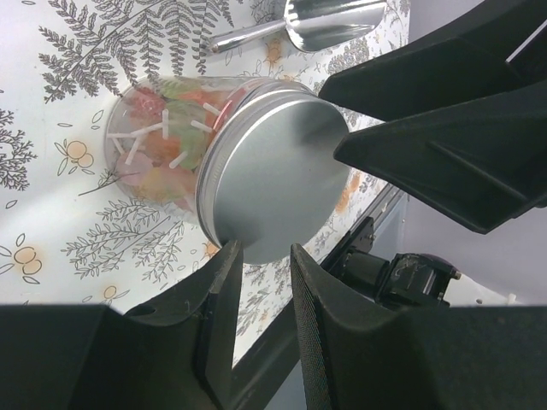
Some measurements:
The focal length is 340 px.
side offset from the fingertips to the scoop at (329, 21) - Right 2.0 in
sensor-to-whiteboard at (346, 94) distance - Not visible
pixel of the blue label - Blue label not found
lidded jar position in the image - (141, 176)
